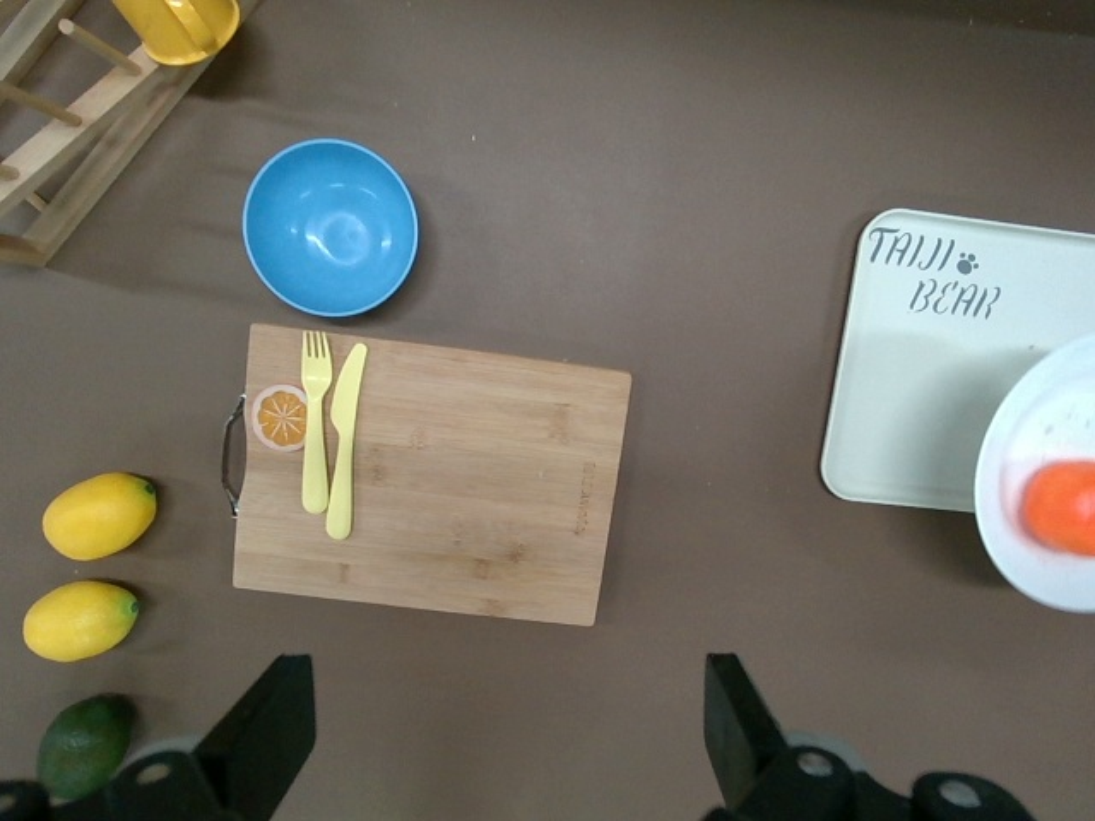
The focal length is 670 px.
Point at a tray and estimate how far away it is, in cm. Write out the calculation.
Location: (960, 300)
Edge pixels: (938, 509), (986, 221)
Apparent span = sqrt((986 - 938)^2 + (509 - 221)^2) = 292 px
True span: about 26.9 cm
Depth = focal length * true span / apparent span = 670 * 26.9 / 292 = 61.7 cm
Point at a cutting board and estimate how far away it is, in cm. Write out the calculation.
Location: (485, 452)
Edge pixels: (247, 455), (613, 499)
Apparent span = sqrt((613 - 247)^2 + (499 - 455)^2) = 369 px
True span: about 32.5 cm
Depth = focal length * true span / apparent span = 670 * 32.5 / 369 = 59.0 cm
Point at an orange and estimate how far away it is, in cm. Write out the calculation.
Location: (279, 409)
Edge pixels: (278, 385), (278, 448)
Apparent span = 448 - 385 = 63 px
True span: about 5.5 cm
Depth = focal length * true span / apparent span = 670 * 5.5 / 63 = 58.5 cm
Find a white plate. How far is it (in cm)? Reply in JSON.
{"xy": [1017, 443], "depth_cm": 55.5}
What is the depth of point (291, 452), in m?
0.578
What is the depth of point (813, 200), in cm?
58.8
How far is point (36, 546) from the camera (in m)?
0.594
